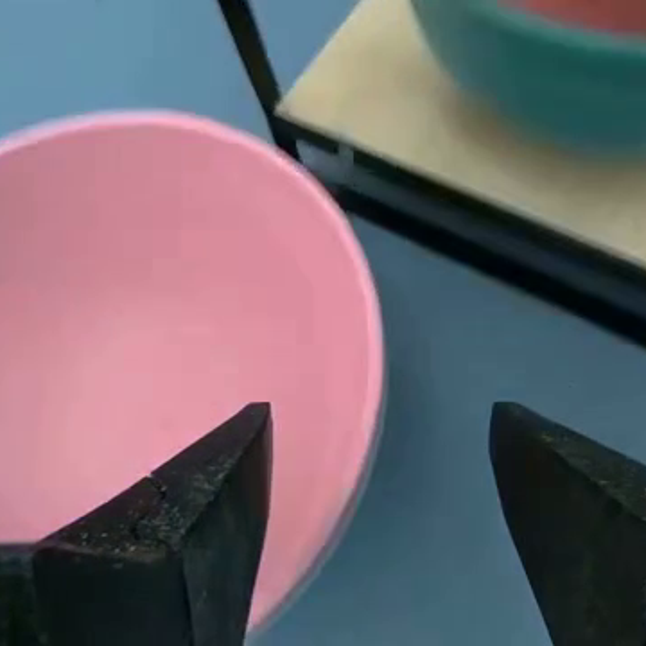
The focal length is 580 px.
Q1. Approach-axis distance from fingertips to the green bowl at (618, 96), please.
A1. 0.047 metres from the fingertips.

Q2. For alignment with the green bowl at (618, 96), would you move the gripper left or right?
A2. Right!

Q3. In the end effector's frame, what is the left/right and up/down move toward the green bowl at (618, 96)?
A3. It's 0.056 metres right and 0.060 metres up.

